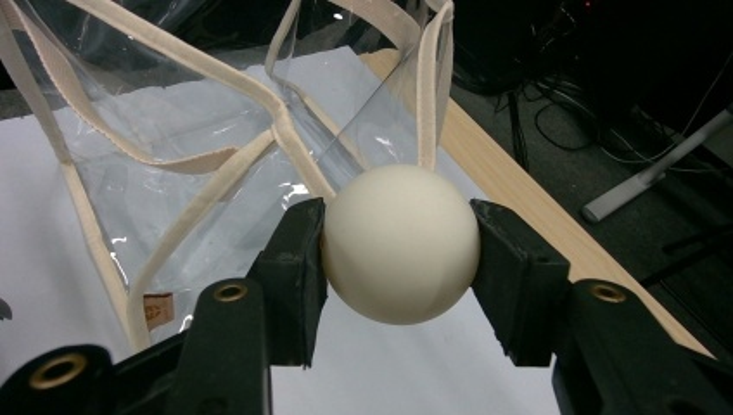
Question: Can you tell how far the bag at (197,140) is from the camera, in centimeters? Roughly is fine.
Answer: 38 centimeters.

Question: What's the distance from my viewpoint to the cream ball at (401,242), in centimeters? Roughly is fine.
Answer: 8 centimeters.

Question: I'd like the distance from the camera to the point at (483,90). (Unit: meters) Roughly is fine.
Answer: 1.55 meters.

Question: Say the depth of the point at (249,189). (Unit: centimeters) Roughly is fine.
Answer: 36 centimeters.

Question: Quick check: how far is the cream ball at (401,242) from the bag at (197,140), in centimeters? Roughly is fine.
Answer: 36 centimeters.

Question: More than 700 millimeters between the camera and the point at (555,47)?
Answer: Yes.

